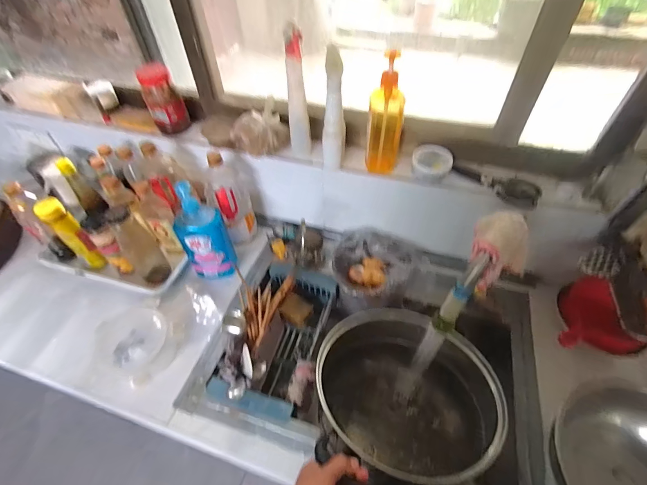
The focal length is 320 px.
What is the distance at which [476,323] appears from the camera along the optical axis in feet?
2.551

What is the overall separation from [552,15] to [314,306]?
819 millimetres

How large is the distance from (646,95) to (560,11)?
0.227 m

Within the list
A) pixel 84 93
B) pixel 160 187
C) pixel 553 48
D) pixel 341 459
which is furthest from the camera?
pixel 84 93

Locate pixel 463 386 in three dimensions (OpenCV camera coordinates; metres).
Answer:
(0.286, 0.293, 0.661)

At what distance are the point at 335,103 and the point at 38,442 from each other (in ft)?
6.184

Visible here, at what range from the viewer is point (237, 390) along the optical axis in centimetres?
67.9

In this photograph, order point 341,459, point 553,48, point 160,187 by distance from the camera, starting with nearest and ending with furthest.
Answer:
point 341,459 → point 553,48 → point 160,187

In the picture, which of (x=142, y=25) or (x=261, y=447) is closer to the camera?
(x=261, y=447)

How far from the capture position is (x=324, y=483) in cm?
41.5

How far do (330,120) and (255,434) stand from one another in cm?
68.0

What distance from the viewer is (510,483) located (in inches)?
25.82

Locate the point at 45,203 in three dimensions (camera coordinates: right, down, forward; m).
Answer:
(-0.698, -0.099, 0.814)

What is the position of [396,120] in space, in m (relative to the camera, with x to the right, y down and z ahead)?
(0.163, -0.271, 0.719)

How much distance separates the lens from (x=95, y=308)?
0.876 m

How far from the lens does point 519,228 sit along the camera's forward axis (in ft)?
1.658

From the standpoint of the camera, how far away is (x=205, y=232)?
2.563 ft

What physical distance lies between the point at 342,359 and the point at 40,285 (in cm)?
86.3

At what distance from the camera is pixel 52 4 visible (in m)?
1.952

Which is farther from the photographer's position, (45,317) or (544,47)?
(45,317)

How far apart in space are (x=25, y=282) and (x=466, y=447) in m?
1.196

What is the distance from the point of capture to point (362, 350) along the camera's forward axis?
720 millimetres

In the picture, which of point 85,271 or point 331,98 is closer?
point 331,98
